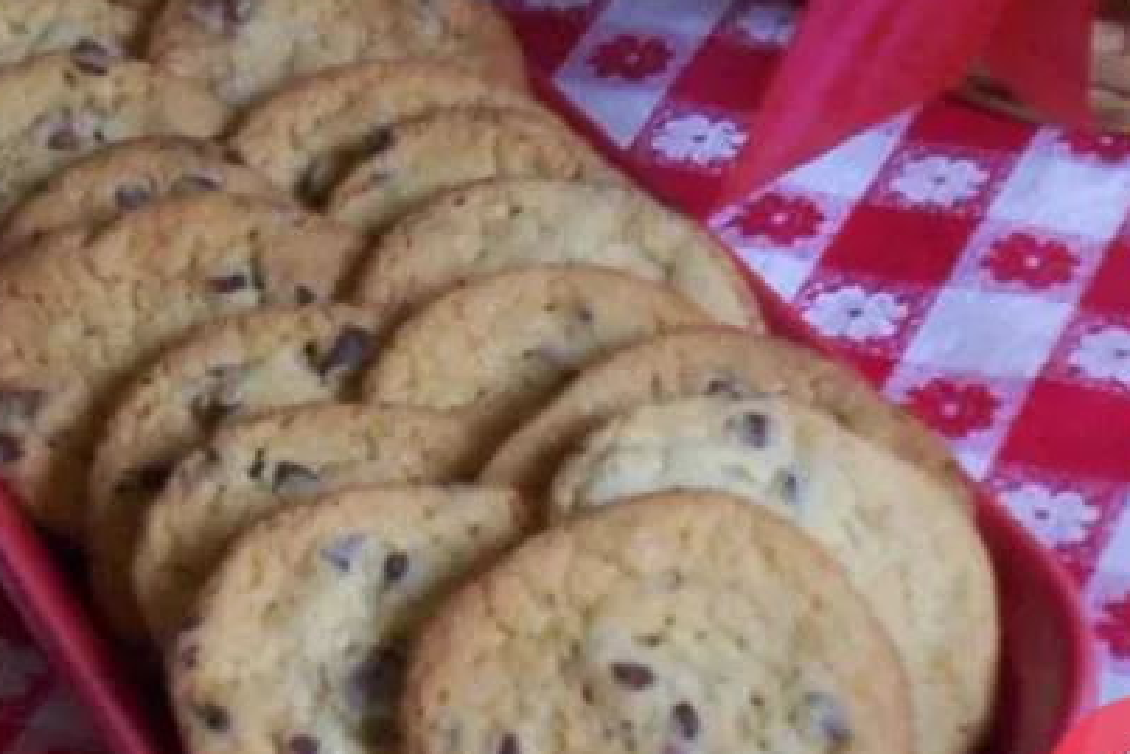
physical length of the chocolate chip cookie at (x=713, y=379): 7.0 centimeters.
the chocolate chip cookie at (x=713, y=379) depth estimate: 64.9 centimeters.
